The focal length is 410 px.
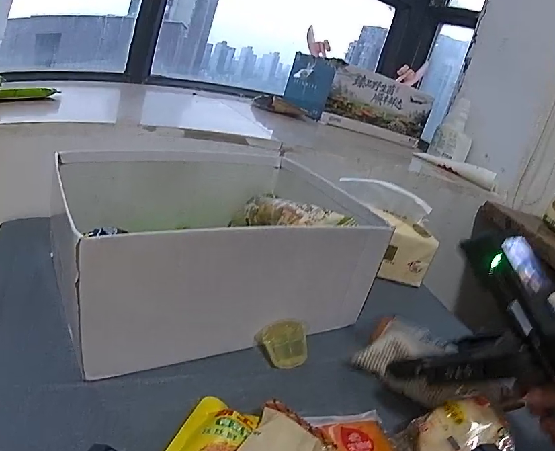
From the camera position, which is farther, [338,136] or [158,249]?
[338,136]

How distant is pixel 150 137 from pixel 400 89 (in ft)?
2.22

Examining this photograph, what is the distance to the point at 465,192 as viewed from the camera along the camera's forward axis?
0.77 meters

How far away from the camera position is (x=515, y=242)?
0.27 metres

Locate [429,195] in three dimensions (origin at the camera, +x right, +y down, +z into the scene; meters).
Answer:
(0.281, -0.064, 0.740)

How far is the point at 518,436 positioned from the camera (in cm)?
32.3

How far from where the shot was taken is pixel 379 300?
501 mm

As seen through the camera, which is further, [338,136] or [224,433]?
[338,136]

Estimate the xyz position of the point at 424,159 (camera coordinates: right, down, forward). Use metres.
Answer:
(0.332, -0.164, 0.912)

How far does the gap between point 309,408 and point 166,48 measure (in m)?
0.98

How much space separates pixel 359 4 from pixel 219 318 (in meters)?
1.11

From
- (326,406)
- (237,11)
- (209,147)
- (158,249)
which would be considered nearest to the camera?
(158,249)

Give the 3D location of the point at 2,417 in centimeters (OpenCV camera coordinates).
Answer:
(-19.6, 11.8, 21.8)

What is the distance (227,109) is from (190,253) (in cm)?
58.0

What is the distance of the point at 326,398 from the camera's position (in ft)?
1.05

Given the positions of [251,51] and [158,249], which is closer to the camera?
[158,249]

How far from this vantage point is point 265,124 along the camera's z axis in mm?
718

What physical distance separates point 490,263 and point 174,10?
3.289ft

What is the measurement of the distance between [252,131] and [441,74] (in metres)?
0.76

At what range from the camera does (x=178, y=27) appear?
3.216 ft

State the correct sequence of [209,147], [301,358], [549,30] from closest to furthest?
[301,358], [209,147], [549,30]

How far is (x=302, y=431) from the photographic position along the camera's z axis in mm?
244

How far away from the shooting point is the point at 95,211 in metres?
0.43
